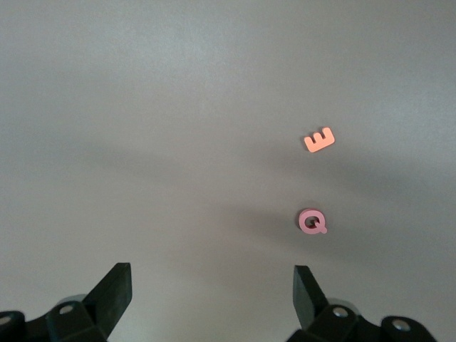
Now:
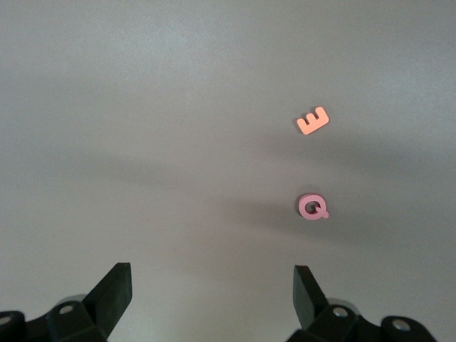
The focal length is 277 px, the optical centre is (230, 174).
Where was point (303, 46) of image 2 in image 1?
[316, 69]
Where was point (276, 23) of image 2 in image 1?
[293, 45]
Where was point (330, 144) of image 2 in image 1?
[333, 163]
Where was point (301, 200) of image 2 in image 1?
[301, 214]
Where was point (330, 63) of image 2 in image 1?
[340, 87]
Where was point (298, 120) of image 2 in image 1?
[306, 138]
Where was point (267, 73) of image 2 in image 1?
[280, 91]
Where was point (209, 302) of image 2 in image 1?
[203, 307]
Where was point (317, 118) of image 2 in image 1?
[323, 138]
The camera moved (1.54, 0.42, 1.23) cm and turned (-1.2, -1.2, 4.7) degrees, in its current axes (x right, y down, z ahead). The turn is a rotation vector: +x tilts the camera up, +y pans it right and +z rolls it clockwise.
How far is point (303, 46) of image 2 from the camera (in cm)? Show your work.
Match in image 1: (316, 69)
Lens distortion: small
With the camera's turn undone = (316, 69) rotated by (1.2, 1.2, -4.7) degrees = (314, 55)
Parallax in x = 314 - 303 = 11 px
Pixels from centre = 314 - 230 = 84 px
Depth = (focal length * move right - pixels from centre * move ahead) / parallax = (277 * 1.54 - 84 * 1.23) / 11 = (426.58 - 103.32) / 11 = 323.26 / 11 = 29.4 cm
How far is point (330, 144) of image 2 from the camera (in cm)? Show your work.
Match in image 1: (333, 163)
Lens distortion: small
With the camera's turn undone = (333, 163) rotated by (1.2, 1.2, -4.7) degrees = (338, 148)
Parallax in x = 338 - 330 = 8 px, too small to triangulate
Estimated depth ~ 32.1 cm
